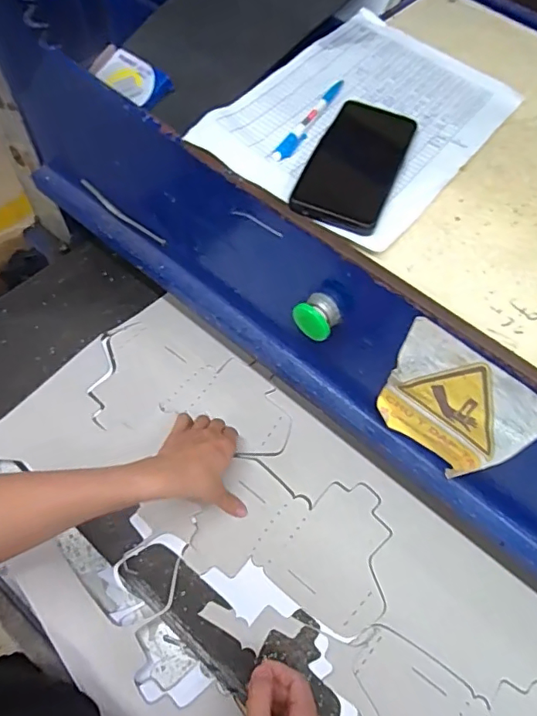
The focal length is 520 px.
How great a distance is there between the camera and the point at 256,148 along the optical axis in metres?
0.490

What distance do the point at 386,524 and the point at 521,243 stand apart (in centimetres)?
35.7

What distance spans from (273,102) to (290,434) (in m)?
0.384

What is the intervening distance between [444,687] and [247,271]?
503 mm

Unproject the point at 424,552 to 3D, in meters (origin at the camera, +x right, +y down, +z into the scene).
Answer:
(0.187, 0.235, 0.602)

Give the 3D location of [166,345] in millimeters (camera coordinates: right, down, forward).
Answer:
(-145, -14, 757)

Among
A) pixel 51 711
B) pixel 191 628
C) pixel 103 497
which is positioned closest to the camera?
pixel 51 711

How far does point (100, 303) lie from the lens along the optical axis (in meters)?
0.809

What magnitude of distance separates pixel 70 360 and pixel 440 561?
557 millimetres

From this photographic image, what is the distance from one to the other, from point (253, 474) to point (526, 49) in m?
0.603

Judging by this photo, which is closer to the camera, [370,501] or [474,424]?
[474,424]

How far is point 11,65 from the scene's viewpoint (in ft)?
2.156

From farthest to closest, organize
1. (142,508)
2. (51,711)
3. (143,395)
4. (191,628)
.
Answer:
(143,395), (142,508), (191,628), (51,711)

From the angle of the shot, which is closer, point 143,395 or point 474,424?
point 474,424

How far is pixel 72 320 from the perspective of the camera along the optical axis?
79.1 centimetres

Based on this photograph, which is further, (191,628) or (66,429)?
(66,429)

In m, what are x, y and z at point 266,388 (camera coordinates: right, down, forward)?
(-0.003, 0.044, 0.719)

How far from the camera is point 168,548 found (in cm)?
60.9

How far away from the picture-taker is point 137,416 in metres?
0.694

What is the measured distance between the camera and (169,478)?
513mm

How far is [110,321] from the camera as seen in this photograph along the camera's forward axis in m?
0.783

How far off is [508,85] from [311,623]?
0.628 metres

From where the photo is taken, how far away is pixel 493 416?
42.1cm
